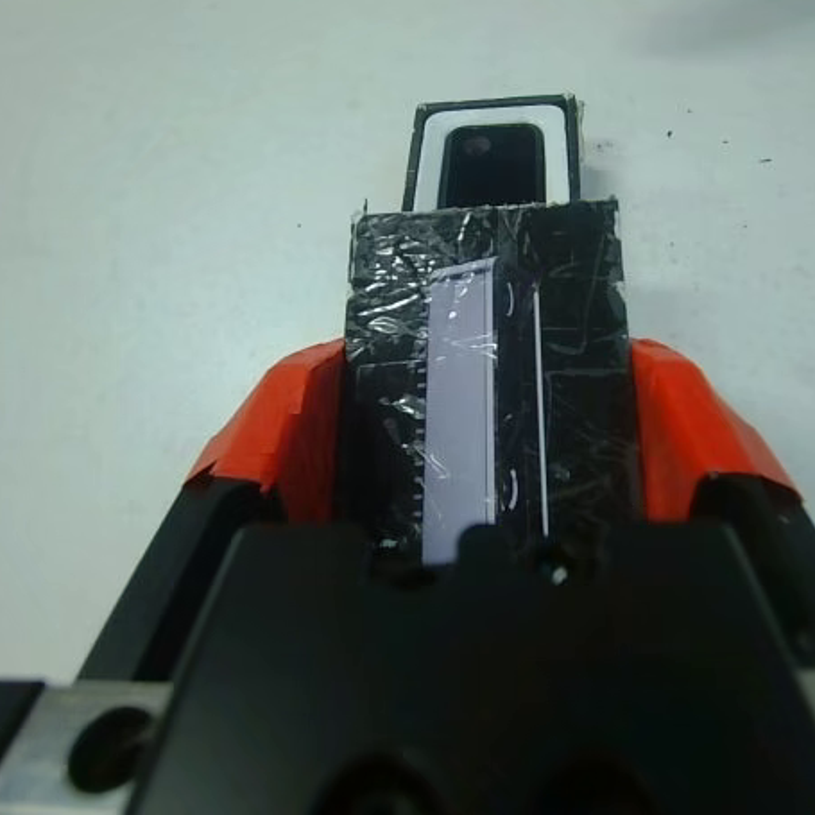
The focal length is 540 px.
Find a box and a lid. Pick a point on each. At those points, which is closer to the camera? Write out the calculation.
Box: pixel (425, 137), depth ~ 16.6 cm
Lid: pixel (480, 366), depth ~ 11.0 cm
Depths: 11.0 < 16.6
Closer to the camera: lid
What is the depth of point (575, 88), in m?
0.21
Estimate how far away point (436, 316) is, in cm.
11.6
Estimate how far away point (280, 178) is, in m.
0.22
